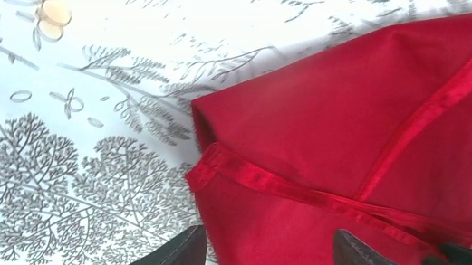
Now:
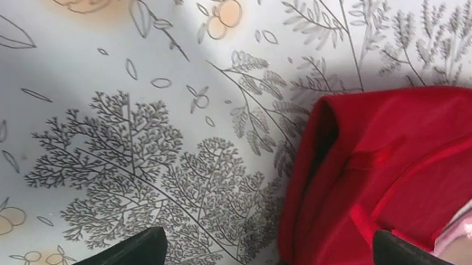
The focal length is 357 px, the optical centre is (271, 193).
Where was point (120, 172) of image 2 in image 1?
[25, 188]
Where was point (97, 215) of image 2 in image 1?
[23, 233]
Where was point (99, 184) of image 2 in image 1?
[10, 204]
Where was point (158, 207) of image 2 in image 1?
[84, 217]
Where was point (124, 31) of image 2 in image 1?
out of view
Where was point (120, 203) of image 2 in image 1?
[41, 218]
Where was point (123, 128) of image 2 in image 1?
[6, 147]
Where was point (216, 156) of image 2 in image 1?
[123, 156]
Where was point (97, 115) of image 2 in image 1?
out of view
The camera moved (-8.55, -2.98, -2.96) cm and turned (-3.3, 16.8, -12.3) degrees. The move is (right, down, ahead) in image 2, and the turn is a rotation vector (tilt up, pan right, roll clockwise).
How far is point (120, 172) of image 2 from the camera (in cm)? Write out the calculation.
Match in image 1: (25, 188)
Lens distortion: small
With the camera's turn undone = (25, 188) rotated by (3.3, -16.8, 12.3) degrees = (-165, 79)
Shift in x = -165 - 120 = -285 px
Pixels from centre = -165 - 271 = -436 px
Depth = (focal length · move right - pixels from centre · move ahead) / shift = (357 · (-8.55) - (-436) · (-2.96)) / (-285) = (-3052.35 - 1290.56) / (-285) = -4342.91 / (-285) = 15.2 cm
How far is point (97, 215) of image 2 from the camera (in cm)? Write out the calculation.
Match in image 1: (23, 233)
Lens distortion: small
With the camera's turn undone = (23, 233) rotated by (3.3, -16.8, 12.3) degrees = (-180, 137)
Shift in x = -180 - 97 = -277 px
Pixels from centre = -180 - 271 = -451 px
Depth = (focal length · move right - pixels from centre · move ahead) / shift = (357 · (-8.55) - (-451) · (-2.96)) / (-277) = (-3052.35 - 1334.96) / (-277) = -4387.31 / (-277) = 15.8 cm
